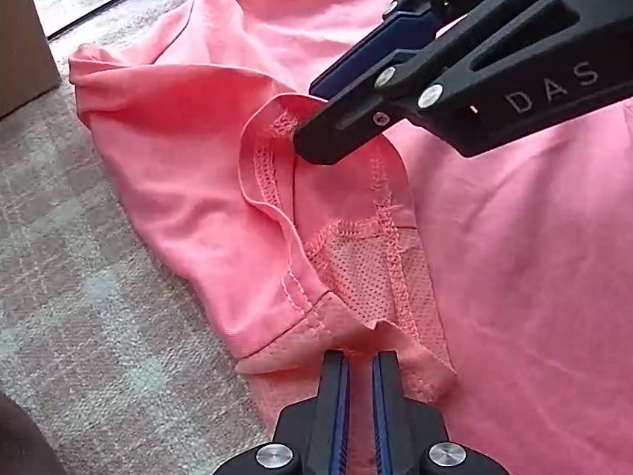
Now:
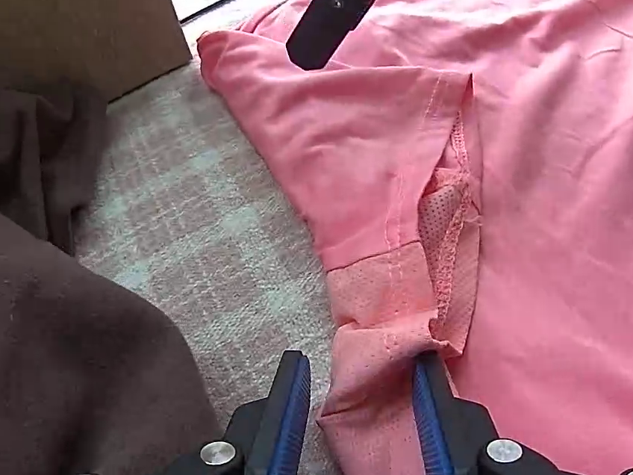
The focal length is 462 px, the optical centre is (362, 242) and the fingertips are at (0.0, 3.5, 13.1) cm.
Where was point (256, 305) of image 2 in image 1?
[120, 384]
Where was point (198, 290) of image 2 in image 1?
[63, 365]
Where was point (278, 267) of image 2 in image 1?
[139, 342]
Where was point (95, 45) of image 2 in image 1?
out of view
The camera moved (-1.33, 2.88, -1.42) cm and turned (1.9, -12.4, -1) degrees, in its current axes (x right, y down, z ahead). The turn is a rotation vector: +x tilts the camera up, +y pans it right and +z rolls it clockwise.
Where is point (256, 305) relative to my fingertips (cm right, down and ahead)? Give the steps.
Match in image 1: (120, 384)
Lens distortion: too large to triangulate
Depth by eye ≈ 17.1 cm
Right of the camera = (x − centre x) × depth ÷ focal length = (256 − 362) × 17.1 ÷ 462 = -3.9 cm
Down from the camera = (y − centre y) × depth ÷ focal length = (305 − 242) × 17.1 ÷ 462 = 2.3 cm
From the fingertips = (right, down, depth) − fingertips = (-3.9, 2.3, 17.1) − (0.0, 3.5, 13.1) = (-3.9, -1.2, 4.0) cm
If I closed now, would that point be between the fingertips? no
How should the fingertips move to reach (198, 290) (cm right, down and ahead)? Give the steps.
Match in image 1: (63, 365)
Lens distortion: too large to triangulate
Depth by eye ≈ 17.5 cm
Right of the camera ≈ -6.6 cm
Down from the camera ≈ 1.9 cm
From the fingertips = (right, down, depth) − fingertips = (-6.6, 1.9, 17.5) − (0.0, 3.5, 13.1) = (-6.6, -1.6, 4.4) cm
If I closed now, would that point be between the fingertips? no
